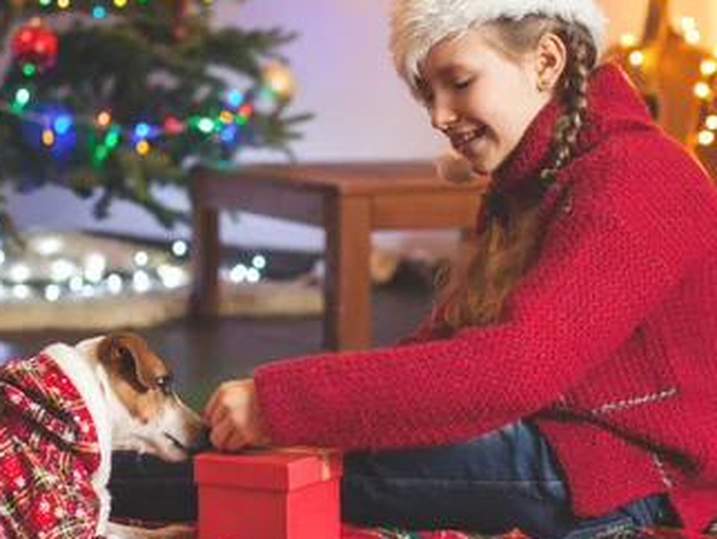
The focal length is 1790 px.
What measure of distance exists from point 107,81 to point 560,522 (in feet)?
11.5

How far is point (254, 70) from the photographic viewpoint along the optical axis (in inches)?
215

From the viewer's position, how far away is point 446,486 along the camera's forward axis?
95.1 inches

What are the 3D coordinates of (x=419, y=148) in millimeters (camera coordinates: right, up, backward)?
(203, 404, -6001)

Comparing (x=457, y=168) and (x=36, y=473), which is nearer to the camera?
(x=36, y=473)

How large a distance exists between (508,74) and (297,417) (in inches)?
21.1

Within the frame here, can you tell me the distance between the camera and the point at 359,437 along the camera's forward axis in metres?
2.27

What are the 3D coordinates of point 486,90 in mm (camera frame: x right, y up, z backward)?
(168, 235, -2371)

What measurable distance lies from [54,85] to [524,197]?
3202mm

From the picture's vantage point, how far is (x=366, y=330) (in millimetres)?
4146

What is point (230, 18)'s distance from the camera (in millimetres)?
6219

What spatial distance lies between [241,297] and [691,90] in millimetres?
1347

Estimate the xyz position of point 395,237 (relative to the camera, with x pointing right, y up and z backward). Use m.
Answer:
(0.12, 0.11, -5.95)

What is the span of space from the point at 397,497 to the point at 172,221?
10.1ft

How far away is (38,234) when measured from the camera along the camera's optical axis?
581 cm

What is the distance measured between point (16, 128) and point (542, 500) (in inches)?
130

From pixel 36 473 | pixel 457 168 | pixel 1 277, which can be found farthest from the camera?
pixel 1 277

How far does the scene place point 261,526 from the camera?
227 cm

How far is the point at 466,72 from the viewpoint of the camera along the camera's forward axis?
237 cm

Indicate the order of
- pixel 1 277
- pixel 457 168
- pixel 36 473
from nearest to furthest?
pixel 36 473, pixel 457 168, pixel 1 277

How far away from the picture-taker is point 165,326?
4692 mm

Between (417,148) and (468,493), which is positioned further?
(417,148)

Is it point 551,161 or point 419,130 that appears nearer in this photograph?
point 551,161
